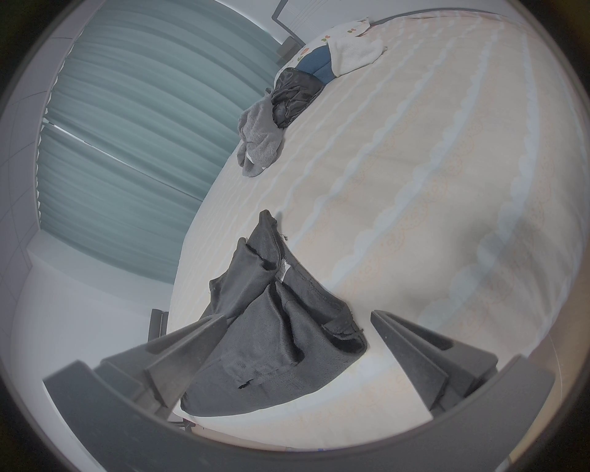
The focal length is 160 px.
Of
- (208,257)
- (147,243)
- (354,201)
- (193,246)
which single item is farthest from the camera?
(147,243)

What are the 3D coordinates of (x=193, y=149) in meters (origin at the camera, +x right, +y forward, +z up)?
(-0.940, 1.214, 0.804)

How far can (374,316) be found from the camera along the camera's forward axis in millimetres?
86

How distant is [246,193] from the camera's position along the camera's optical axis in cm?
40.0

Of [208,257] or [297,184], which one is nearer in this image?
[297,184]

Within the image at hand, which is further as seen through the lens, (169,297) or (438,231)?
(169,297)

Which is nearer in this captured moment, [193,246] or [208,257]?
[208,257]

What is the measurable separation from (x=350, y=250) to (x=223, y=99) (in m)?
1.635

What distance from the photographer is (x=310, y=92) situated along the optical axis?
1.094ft

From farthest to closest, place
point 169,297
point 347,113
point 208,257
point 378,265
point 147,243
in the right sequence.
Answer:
1. point 169,297
2. point 147,243
3. point 208,257
4. point 347,113
5. point 378,265

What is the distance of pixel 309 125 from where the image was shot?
29.5 cm

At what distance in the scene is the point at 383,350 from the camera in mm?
87

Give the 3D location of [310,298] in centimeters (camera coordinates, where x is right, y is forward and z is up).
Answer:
(1.5, 14.6, -5.9)

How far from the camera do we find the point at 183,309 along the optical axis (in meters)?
0.530

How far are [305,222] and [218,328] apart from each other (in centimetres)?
14.7

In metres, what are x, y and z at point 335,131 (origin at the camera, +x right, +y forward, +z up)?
(0.063, 0.220, 0.164)

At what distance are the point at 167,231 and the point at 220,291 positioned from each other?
1907 millimetres

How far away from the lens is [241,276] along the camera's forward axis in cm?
24.3

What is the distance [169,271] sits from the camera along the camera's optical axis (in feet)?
6.383

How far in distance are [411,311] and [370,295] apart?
0.033m

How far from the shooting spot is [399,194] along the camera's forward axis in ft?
0.394

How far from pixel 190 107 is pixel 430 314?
5.758 feet

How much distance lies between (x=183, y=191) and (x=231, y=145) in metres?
0.692
